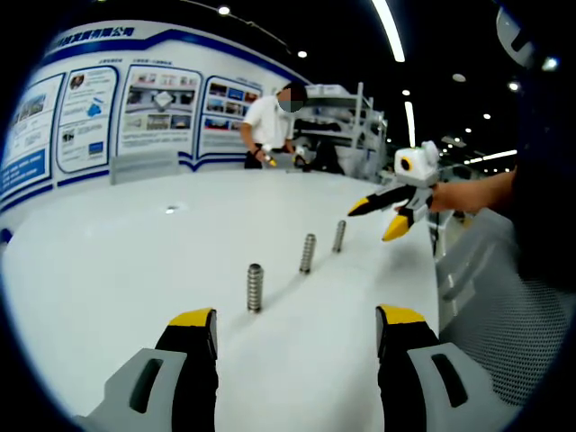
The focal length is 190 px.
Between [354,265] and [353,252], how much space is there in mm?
48

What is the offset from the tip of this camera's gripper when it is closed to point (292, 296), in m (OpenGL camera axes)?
(-0.004, -0.032, -0.101)

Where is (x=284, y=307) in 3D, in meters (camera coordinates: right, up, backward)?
(-0.009, -0.096, -0.198)

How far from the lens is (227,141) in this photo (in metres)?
2.265

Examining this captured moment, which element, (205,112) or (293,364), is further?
(205,112)

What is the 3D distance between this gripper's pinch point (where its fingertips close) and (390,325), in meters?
0.059

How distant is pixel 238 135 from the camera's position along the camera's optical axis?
93.06 inches

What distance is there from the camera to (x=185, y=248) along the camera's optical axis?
273mm

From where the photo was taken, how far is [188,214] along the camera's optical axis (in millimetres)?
406

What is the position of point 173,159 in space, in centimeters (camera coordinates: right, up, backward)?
(-67.6, 34.4, -88.4)

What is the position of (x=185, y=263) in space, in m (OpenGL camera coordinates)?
(-0.155, -0.061, -0.240)

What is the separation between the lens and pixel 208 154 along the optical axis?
212.2 cm

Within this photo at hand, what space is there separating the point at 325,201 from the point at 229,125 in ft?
7.035

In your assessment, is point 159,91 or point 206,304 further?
point 159,91

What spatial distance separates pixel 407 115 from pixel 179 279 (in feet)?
16.739

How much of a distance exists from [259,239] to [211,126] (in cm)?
225.4

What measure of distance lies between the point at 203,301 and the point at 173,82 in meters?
2.329

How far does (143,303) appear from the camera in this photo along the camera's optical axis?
5.92 inches

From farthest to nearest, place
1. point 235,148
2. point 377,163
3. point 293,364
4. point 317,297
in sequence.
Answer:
point 377,163, point 235,148, point 317,297, point 293,364

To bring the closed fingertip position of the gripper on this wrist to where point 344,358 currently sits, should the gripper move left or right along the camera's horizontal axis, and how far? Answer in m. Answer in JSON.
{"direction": "right", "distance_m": 0.043}

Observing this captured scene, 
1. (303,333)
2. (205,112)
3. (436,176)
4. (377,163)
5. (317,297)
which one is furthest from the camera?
(377,163)

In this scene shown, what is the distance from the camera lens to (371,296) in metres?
0.225

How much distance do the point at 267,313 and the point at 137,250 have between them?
0.240 m

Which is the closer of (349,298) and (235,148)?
(349,298)

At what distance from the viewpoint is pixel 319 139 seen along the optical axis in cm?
250.5

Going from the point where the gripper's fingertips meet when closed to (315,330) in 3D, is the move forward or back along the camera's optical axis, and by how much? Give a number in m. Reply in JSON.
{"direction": "forward", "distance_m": 0.055}

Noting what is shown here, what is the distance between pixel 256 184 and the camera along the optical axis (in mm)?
832
